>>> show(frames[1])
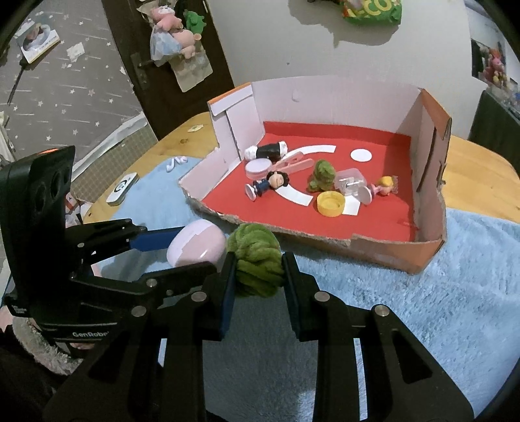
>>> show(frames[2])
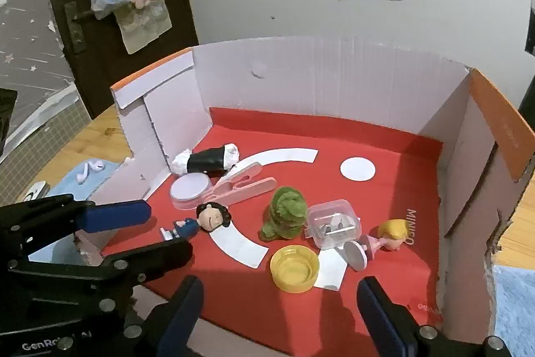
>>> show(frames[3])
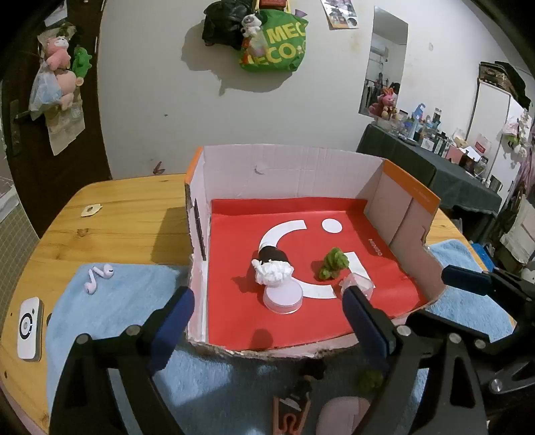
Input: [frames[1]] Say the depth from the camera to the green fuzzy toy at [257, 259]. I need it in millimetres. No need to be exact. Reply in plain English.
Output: It's 108 mm away.
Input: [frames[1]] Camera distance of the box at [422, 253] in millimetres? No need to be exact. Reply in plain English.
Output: Roughly 107 mm from the viewpoint.
